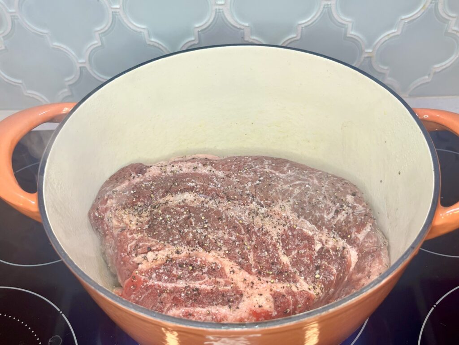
Operator: How far does the pot rim at [238, 325] lie from the point of view of this shot?
Robot: Around 33.9 centimeters.
Operator: How far does the marbled meat at [235, 237] lie from the point of view of this shot?
Robot: Around 46.1 centimeters.
Operator: How far does the spot at pixel [252, 268] lie from the point of view of this shot?
Robot: Around 44.4 centimeters.
Operator: How far does the spot at pixel [398, 16] lie from the point of view of this shot?
Robot: Around 49.1 centimeters.
Operator: How far does the spot at pixel [348, 33] lie from the point of view of this shot?
Robot: Around 50.1 centimeters.
Operator: How far does the spot at pixel [300, 265] lie from the point of view of this shot?
Robot: Around 44.8 centimeters.
